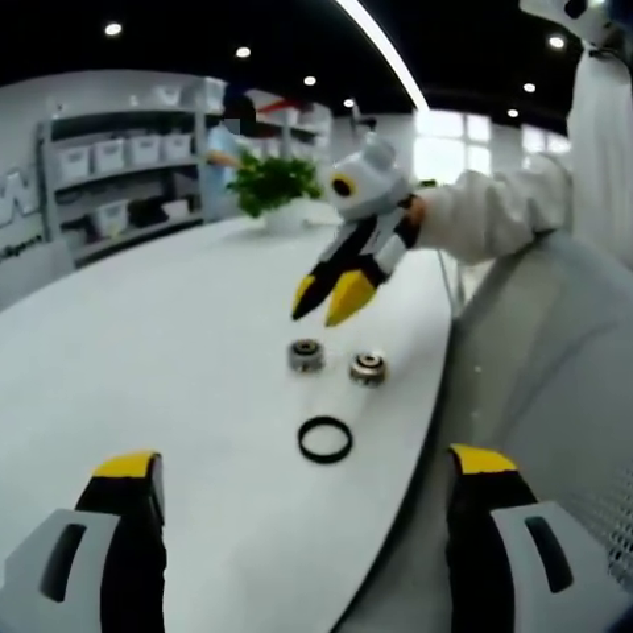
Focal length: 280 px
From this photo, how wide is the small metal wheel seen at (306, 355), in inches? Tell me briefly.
The small metal wheel seen at (306, 355) measures 1.5 in across.
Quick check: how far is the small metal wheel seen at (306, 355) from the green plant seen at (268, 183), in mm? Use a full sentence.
The segment joining the small metal wheel seen at (306, 355) and the green plant seen at (268, 183) has a length of 744 mm.
